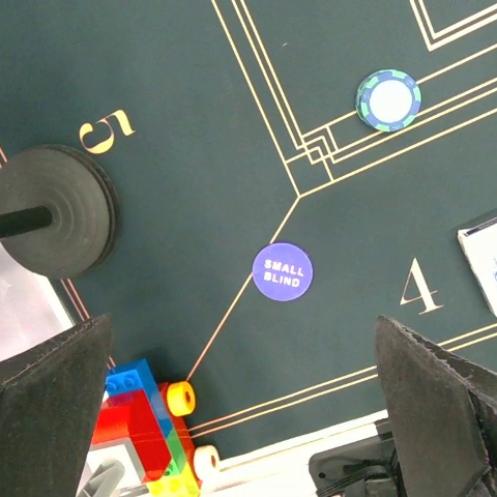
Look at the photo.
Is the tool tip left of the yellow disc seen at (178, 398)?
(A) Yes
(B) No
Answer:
(B) No
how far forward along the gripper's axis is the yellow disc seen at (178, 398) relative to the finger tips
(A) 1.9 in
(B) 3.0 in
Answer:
(B) 3.0 in
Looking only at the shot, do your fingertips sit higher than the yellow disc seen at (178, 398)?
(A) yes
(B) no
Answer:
(A) yes
